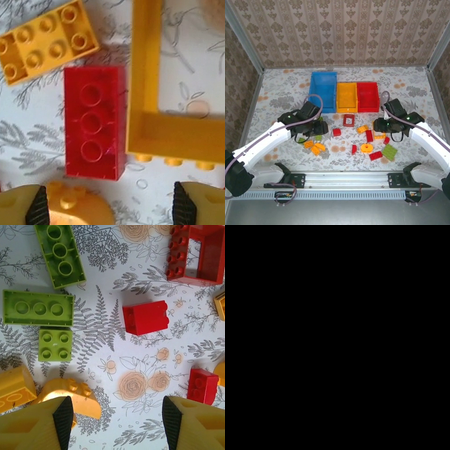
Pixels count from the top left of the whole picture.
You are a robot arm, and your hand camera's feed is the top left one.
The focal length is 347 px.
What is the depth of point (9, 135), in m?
0.236
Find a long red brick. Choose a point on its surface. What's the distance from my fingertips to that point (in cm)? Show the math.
Where the fingertips would meet: at (110, 198), depth: about 9.3 cm
Long red brick: at (94, 120), depth: about 19.6 cm
Forward = object depth - fingertip depth = 19.6 - 9.3 = 10.3 cm
Right of the fingertips: about -0.8 cm
Down from the fingertips: about -0.6 cm
Distance = sqrt(forward^2 + right^2 + down^2) = sqrt(10.3^2 + (-0.8)^2 + (-0.6)^2) = 10.3 cm
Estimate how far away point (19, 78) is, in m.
0.211
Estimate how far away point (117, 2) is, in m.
0.209
